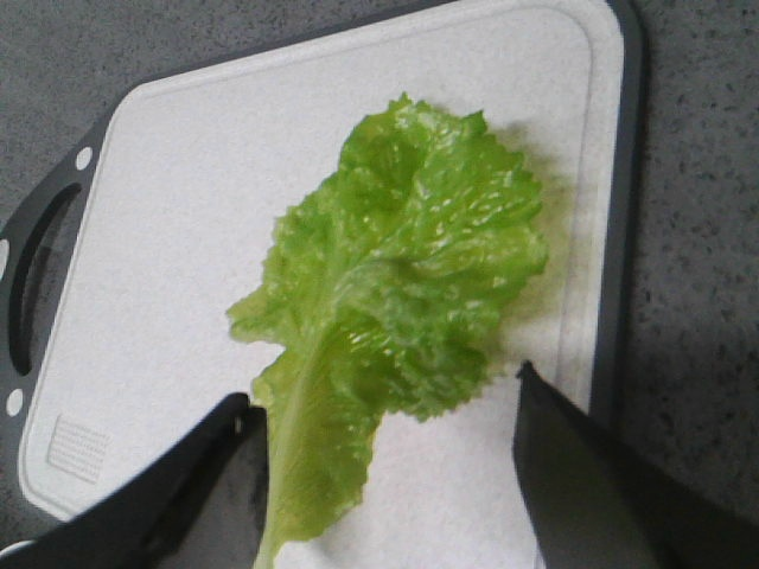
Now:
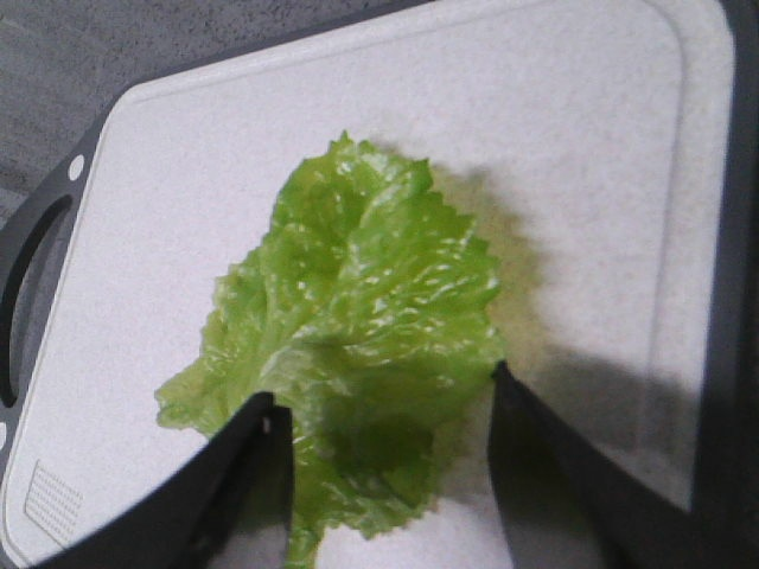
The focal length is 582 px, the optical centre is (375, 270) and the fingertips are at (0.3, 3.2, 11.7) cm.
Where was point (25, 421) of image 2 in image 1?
[43, 384]
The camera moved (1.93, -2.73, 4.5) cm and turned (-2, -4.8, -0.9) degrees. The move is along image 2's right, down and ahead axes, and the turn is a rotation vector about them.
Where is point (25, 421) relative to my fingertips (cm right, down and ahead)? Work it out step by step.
In image 1: (43, 384)
Lens distortion: small
Corrected for the turn = (43, 384) rotated by (2, 4.8, 0.9) degrees = (105, 354)
Disparity in x = 105 - 25 = 80 px
Pixels from centre = 105 - 375 = -270 px
Depth = (focal length * move right - pixels from centre * move ahead) / disparity = (582 * 1.93 - (-270) * 4.5) / 80 = (1123.26 - (-1215)) / 80 = 2338.26 / 80 = 29.2 cm
Right of the camera ~ -17.4 cm
Down from the camera ~ 7.5 cm
Offset = (right, down, depth) - fingertips = (-17.4, 7.5, 29.2) - (0.3, 3.2, 11.7) = (-17.7, 4.3, 17.5) cm
Between the fingers? no
